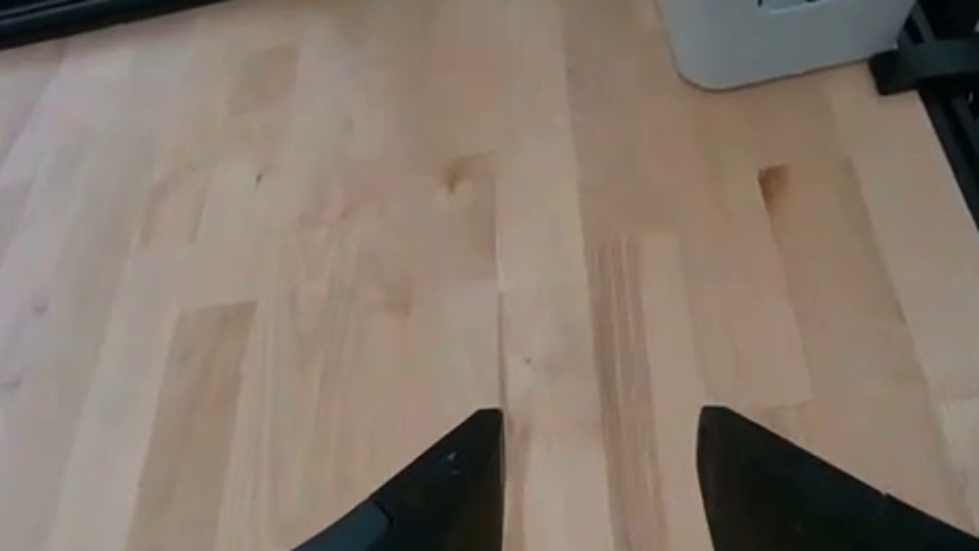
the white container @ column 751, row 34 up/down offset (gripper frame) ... up by 7.6 cm
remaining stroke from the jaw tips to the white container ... 28.6 cm
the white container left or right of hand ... right
